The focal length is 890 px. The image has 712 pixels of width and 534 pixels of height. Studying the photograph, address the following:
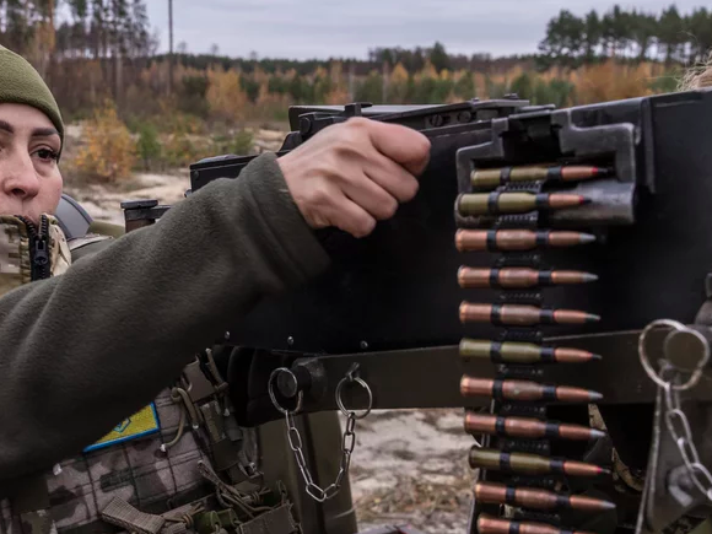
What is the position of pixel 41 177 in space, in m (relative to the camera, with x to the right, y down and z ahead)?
(-0.83, -0.24, 2.29)

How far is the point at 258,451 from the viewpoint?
3.12m

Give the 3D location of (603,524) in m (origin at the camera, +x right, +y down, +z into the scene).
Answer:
(0.48, 0.51, 1.82)

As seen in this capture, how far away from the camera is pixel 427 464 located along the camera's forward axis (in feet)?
21.3

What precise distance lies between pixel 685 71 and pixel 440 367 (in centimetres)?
306

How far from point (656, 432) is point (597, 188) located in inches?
14.8

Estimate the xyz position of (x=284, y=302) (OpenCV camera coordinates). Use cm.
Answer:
(-17, 8, 206)

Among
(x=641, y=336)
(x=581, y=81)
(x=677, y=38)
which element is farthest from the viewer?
(x=581, y=81)

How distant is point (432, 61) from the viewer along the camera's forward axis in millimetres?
53088

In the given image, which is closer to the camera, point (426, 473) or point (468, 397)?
point (468, 397)

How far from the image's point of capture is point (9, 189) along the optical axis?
7.18 feet

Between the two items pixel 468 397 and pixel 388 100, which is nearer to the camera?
pixel 468 397

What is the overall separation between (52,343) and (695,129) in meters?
1.07

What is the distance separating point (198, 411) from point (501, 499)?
979 mm

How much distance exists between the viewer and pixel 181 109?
1362 inches

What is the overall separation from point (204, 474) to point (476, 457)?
0.93m

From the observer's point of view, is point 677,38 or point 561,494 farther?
point 677,38

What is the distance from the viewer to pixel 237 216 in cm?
148

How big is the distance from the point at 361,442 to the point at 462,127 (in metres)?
5.45

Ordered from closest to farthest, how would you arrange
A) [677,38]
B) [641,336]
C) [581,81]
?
[641,336], [677,38], [581,81]

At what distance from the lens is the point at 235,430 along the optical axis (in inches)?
95.0

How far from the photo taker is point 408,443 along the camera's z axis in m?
6.88

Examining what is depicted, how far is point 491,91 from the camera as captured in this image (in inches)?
1579
